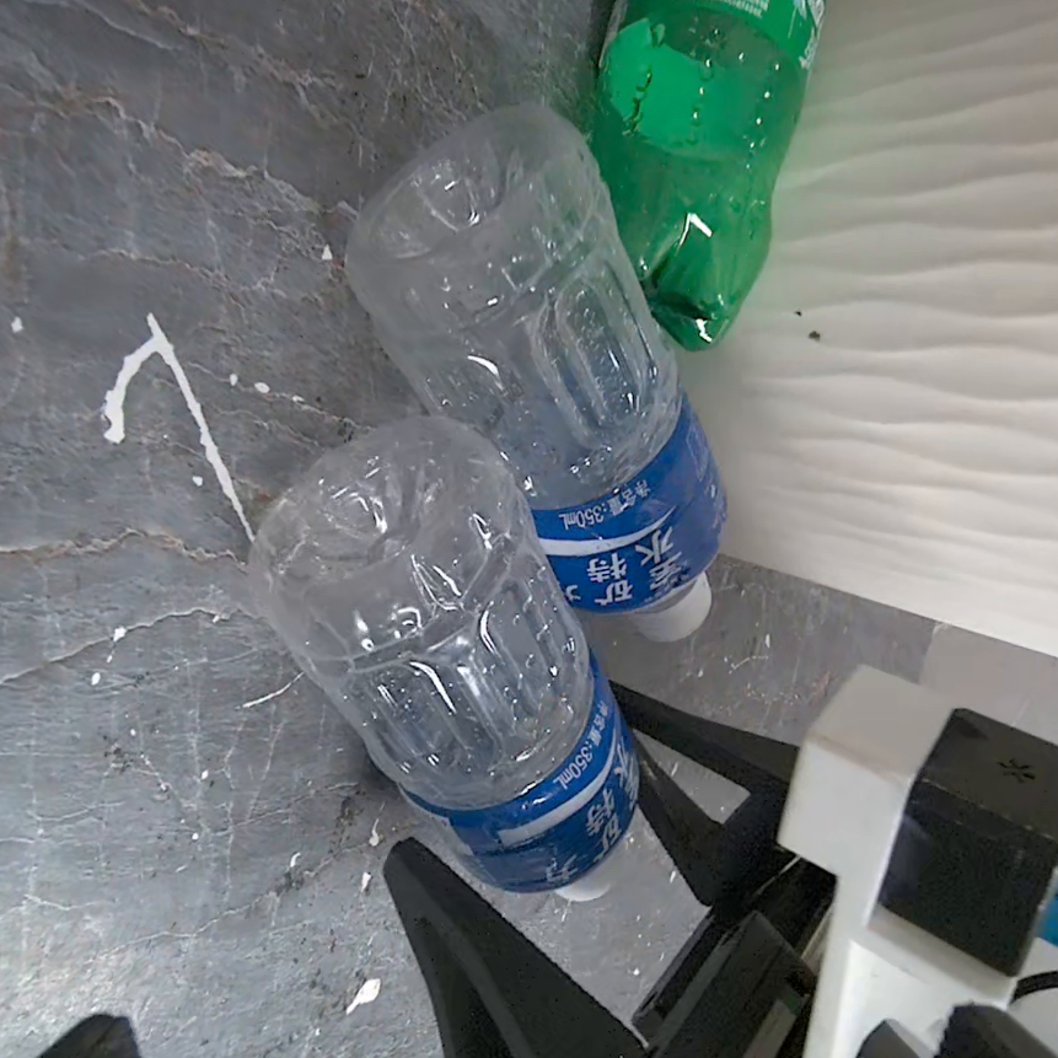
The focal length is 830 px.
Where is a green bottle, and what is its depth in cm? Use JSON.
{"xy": [707, 113], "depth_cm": 22.1}
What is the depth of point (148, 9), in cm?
15.7
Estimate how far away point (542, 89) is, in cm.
24.0
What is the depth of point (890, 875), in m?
0.148
